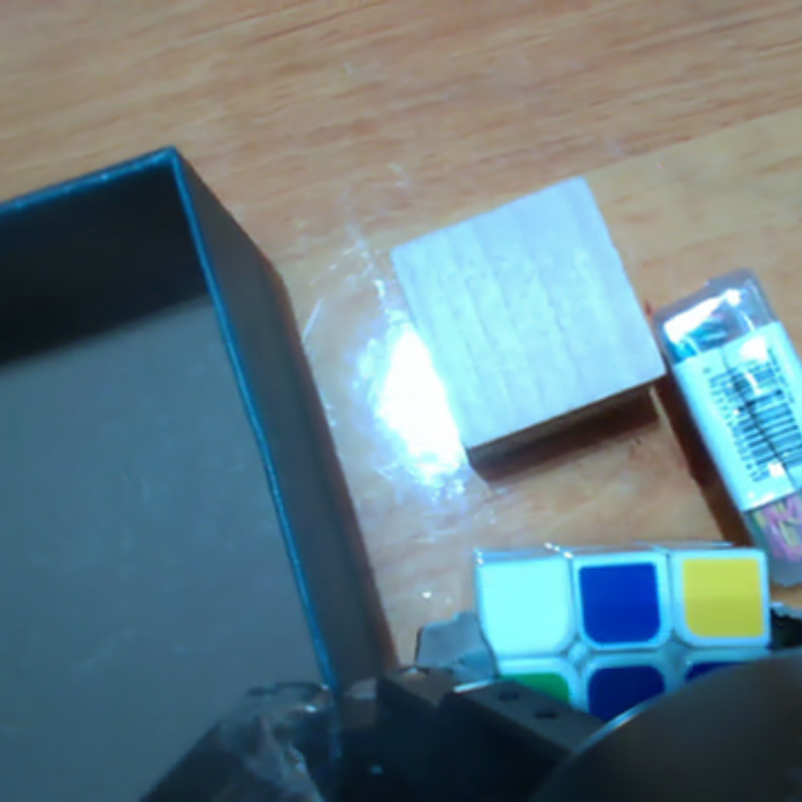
Compute the position of the small barcode tag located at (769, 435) relative to the camera in inches. Axis convention: x right, y down, z forward. Answer: (2.8, 0.2, 8.5)
